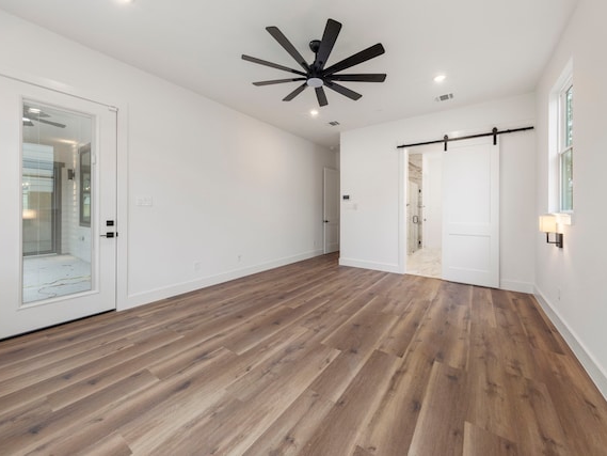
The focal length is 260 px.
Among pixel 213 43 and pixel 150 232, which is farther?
pixel 150 232

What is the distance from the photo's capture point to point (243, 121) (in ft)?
15.5

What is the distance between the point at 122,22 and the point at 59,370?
10.2ft

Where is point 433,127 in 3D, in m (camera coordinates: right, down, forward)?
(2.32, -1.77, 4.48)

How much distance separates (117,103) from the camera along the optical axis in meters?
3.19

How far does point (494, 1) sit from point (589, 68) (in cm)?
94

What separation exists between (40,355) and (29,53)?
280 centimetres

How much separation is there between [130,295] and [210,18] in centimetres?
322

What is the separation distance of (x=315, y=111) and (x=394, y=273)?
3343mm

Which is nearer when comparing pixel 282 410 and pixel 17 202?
pixel 282 410

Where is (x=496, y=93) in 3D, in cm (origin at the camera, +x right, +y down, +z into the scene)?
(289, -200, 373)

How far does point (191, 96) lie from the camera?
12.8 feet

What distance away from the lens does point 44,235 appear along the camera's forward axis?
2770 mm

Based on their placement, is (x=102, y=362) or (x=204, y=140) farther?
(x=204, y=140)

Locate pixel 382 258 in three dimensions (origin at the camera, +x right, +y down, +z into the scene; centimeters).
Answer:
(161, 63, 517)

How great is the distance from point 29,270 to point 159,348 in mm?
1631

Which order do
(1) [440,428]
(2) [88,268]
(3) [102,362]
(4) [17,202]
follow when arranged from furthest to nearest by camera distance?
(2) [88,268] → (4) [17,202] → (3) [102,362] → (1) [440,428]

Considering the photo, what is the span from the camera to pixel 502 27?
2.42 metres

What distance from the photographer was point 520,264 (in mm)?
3784

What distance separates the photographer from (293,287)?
408cm

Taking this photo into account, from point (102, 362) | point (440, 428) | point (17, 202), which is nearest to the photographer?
point (440, 428)

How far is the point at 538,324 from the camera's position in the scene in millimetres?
2669

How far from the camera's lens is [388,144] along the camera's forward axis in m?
5.01
